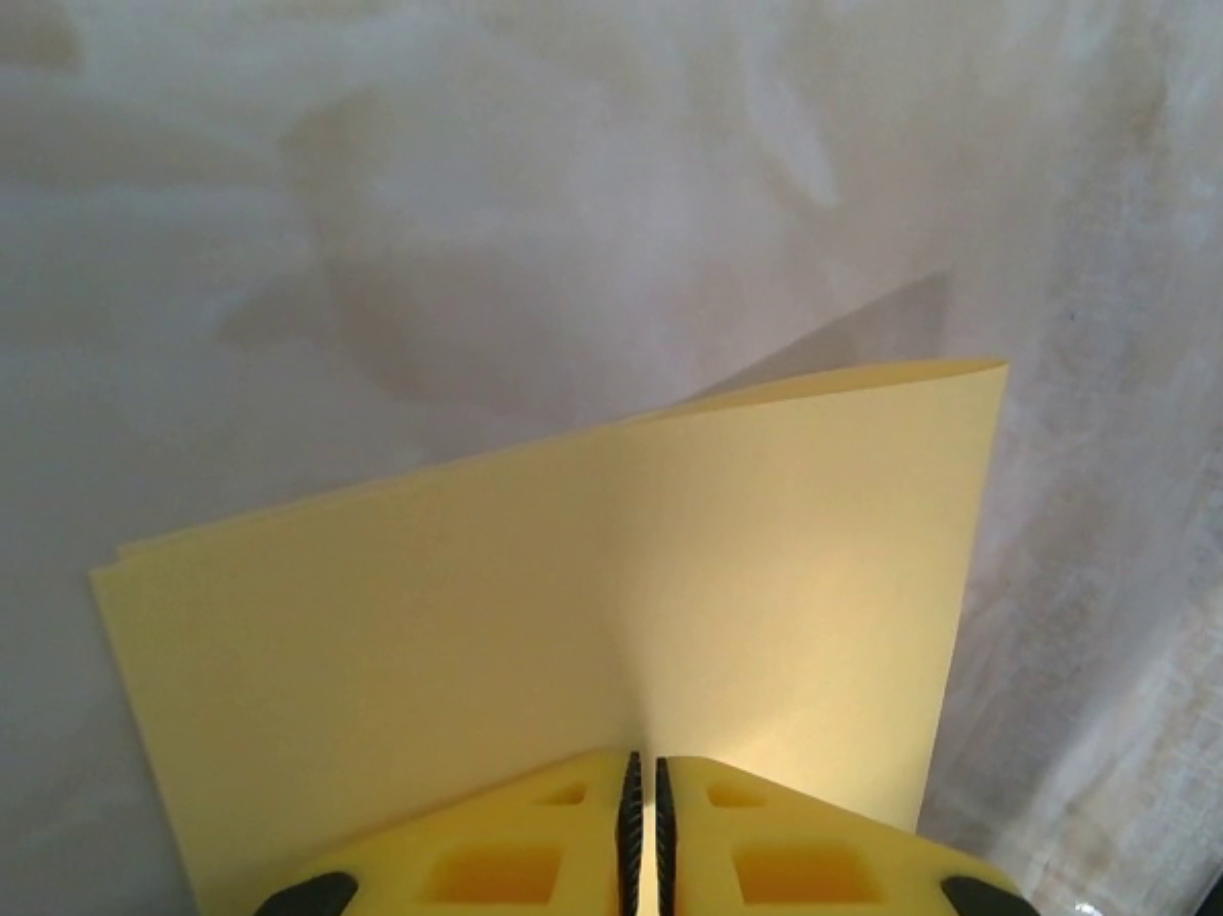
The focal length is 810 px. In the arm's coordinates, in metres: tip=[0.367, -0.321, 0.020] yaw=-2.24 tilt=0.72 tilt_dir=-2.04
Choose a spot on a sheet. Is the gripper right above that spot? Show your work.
Sheet: at (615, 595)
Going straight down, the gripper lands at: (638, 784)
Error right in the image ~ -0.004 m
Error up in the image ~ 0.026 m
Image right, in the arm's axes = (cos(yaw), sin(yaw)) = (cos(-2.24), sin(-2.24)) = (-0.620, -0.784)
Image up, in the arm's axes = (-sin(yaw), cos(yaw)) = (0.784, -0.620)
Move = error right * image right + error up * image up = -0.004 * (-0.620, -0.784) + 0.026 * (0.784, -0.620) = (0.023, -0.013) m
Goal = tip + move = (0.367, -0.321) + (0.023, -0.013) = (0.390, -0.334) m
Distance to move = sqrt(0.023**2 + (-0.013)**2) = 0.026 m
Lined up (within 0.02 m)? 0.026 >= 0.02, so no
